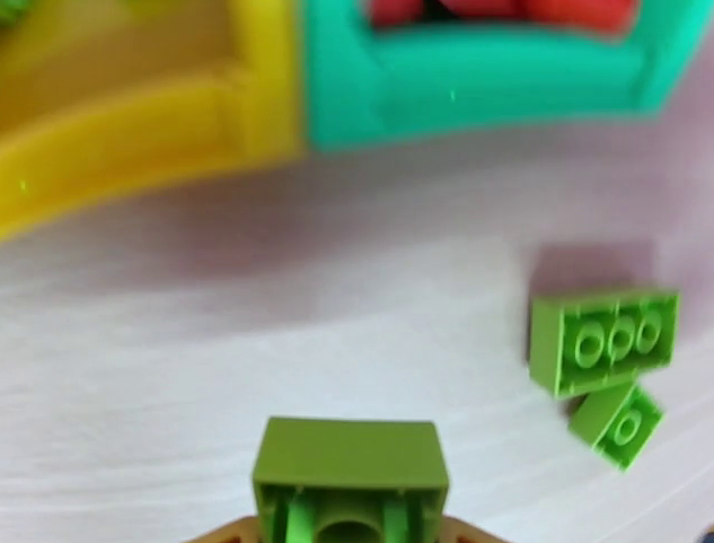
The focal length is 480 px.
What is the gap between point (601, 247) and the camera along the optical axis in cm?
16.8

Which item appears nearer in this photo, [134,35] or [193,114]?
[193,114]

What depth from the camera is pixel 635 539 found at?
208mm

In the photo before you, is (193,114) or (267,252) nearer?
(193,114)

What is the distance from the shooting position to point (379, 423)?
0.083 meters

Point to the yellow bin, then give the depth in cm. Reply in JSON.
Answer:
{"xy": [94, 167], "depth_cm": 9.5}

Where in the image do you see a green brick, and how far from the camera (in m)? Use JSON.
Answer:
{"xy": [350, 472], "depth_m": 0.070}

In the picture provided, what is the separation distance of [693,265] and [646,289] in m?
0.037

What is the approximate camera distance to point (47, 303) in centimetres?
13.1

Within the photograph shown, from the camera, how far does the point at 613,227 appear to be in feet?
0.550

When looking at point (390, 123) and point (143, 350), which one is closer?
point (390, 123)

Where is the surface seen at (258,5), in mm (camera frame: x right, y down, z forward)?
(-17, -48, 74)

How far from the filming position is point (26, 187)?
9.0 cm

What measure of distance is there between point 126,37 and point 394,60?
0.087m

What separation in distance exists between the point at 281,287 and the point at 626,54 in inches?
5.08

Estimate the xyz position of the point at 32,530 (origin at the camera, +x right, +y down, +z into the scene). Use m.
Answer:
(-0.138, 0.106, 0.139)

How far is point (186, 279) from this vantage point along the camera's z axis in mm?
140

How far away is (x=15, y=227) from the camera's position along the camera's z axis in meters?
0.097

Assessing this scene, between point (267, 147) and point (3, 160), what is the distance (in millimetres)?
64
